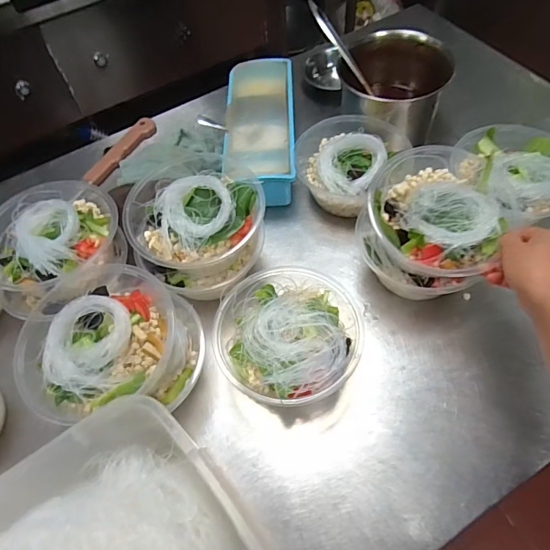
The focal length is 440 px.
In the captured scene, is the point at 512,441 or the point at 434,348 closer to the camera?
the point at 512,441

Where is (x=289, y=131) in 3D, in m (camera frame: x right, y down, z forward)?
(0.022, -0.217, 0.664)

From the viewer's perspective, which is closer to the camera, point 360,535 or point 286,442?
point 360,535

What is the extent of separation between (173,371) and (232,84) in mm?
497

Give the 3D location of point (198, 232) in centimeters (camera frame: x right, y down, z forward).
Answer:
(-8.9, -4.9, 51.1)

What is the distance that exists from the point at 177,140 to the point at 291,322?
392 millimetres

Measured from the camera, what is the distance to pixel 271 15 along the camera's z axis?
1508 millimetres

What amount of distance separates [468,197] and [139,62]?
1.377 metres

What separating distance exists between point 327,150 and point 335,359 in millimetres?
315

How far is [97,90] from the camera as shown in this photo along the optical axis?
1414 millimetres

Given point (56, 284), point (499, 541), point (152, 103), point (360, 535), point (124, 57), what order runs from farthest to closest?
point (152, 103), point (124, 57), point (499, 541), point (56, 284), point (360, 535)

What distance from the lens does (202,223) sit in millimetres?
525

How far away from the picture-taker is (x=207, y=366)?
1.780ft

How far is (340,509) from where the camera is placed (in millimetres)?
464

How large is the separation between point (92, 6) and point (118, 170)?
0.923 meters

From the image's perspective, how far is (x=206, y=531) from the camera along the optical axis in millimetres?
382

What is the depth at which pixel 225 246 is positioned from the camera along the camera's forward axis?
0.527m

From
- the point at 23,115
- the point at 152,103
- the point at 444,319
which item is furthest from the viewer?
the point at 152,103

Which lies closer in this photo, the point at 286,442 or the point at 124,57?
the point at 286,442

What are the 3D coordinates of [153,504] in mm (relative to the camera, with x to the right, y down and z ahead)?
(-106, 202, 385)

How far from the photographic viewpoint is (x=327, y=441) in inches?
20.00

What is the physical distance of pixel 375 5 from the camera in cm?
191.6

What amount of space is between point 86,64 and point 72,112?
0.155m
